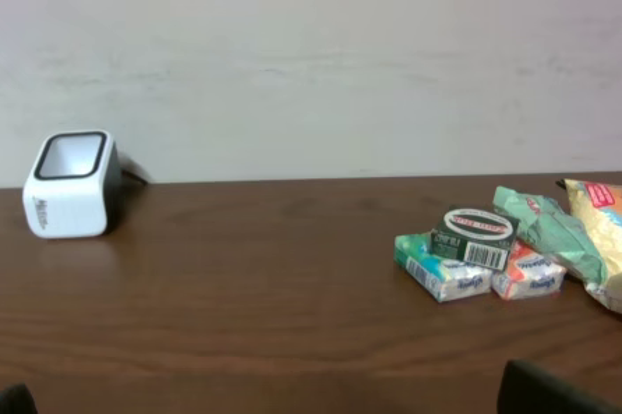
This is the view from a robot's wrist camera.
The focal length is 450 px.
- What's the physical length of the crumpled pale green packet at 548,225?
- Roughly 4.8 in.
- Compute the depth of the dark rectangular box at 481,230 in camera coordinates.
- Roughly 14.9 in.
